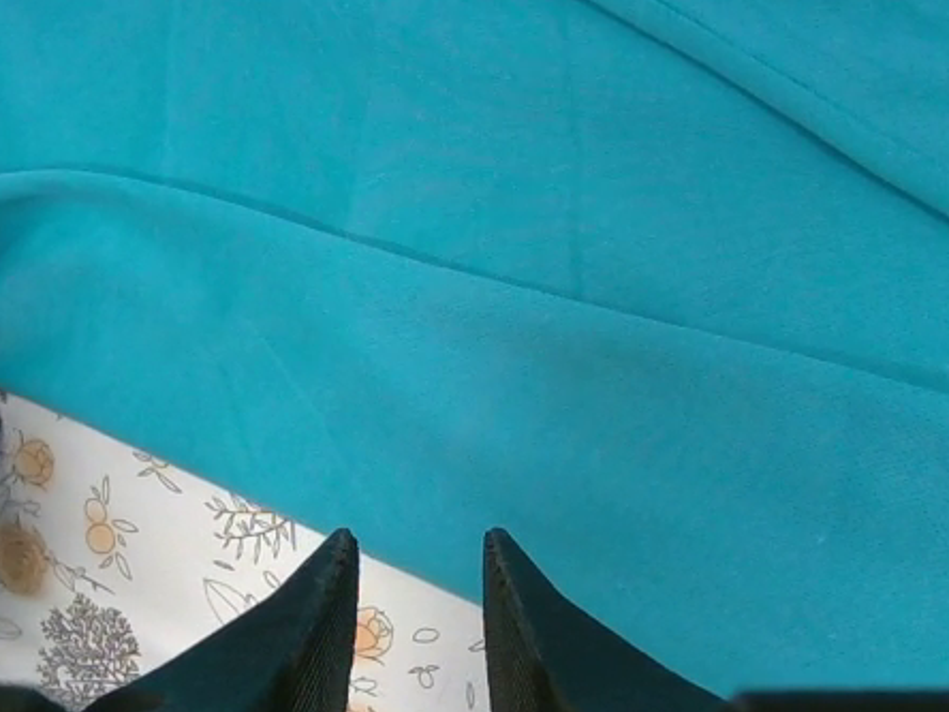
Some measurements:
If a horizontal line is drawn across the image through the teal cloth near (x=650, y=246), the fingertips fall below it.
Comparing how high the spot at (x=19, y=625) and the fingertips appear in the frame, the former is lower.
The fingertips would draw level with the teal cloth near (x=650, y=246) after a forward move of 0.094 m.
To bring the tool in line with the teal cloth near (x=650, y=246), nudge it right.
